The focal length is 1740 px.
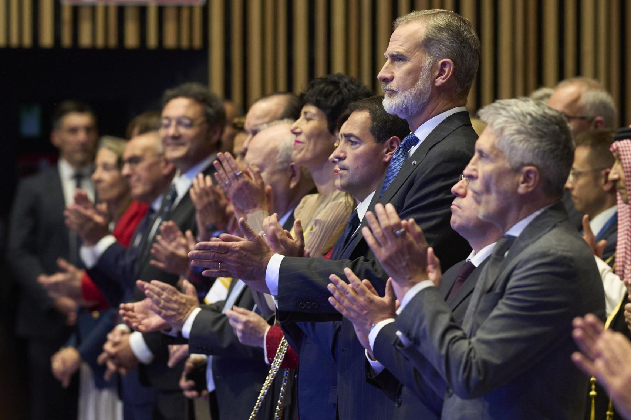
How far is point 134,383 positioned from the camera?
8.91m

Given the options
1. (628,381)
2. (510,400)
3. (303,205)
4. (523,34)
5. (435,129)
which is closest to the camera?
(628,381)

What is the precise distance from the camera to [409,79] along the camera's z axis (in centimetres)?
503

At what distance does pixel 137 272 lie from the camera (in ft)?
27.5

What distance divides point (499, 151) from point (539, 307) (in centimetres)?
42

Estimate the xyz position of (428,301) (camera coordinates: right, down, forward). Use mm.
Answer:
(238, 193, 3664)

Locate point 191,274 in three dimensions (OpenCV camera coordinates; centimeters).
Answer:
(-54, 28, 752)

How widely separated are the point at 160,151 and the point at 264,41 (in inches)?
75.6

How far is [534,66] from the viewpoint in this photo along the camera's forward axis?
10.9m

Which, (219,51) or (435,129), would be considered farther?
(219,51)

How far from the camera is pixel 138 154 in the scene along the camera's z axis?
971 cm

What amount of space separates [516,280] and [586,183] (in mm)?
3609

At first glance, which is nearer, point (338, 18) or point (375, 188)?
point (375, 188)

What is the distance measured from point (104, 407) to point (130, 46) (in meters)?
2.46

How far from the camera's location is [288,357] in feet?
19.0

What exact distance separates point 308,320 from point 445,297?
0.64 meters

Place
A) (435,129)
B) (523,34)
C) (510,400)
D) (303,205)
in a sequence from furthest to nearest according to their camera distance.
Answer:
1. (523,34)
2. (303,205)
3. (435,129)
4. (510,400)

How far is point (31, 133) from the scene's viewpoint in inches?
504

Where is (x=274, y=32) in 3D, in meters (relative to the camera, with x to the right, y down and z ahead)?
(-0.27, -1.17, 11.45)

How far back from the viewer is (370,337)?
4.12 m

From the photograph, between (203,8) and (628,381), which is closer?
(628,381)

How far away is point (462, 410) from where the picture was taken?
12.2 ft

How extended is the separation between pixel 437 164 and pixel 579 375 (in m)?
1.13
